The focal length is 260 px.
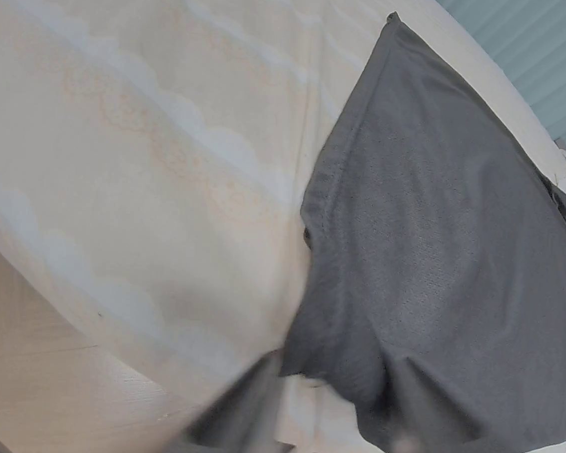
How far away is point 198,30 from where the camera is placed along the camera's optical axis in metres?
0.13

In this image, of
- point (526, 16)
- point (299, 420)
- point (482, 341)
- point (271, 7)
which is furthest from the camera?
point (526, 16)

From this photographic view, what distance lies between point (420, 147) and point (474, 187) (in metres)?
0.07

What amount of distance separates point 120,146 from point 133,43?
6.4cm

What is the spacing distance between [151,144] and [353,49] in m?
0.19

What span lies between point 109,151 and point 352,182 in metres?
0.11

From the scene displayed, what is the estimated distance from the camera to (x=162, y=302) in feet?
0.28

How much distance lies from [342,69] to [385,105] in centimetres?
4.3

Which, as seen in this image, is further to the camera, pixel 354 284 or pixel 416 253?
pixel 416 253

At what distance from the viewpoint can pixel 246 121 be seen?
119 mm

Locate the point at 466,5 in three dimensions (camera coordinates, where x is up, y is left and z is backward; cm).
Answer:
(119.7, -90.4, -87.3)

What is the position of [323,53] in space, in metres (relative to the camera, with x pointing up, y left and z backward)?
(0.129, -0.025, -0.169)

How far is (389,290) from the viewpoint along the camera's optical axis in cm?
11.5

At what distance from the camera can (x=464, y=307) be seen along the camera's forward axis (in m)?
0.13

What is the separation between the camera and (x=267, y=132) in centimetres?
12.1

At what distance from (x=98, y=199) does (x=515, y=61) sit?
1839 millimetres

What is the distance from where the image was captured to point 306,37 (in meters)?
0.17

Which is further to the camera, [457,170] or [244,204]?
[457,170]

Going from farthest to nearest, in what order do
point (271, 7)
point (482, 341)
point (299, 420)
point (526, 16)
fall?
point (526, 16) > point (271, 7) > point (482, 341) > point (299, 420)

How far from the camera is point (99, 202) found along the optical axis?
85mm

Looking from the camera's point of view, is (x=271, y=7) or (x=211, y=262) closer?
(x=211, y=262)

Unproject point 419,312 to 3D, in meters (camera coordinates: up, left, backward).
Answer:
(-0.045, -0.067, -0.115)

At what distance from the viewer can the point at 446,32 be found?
1.437 feet
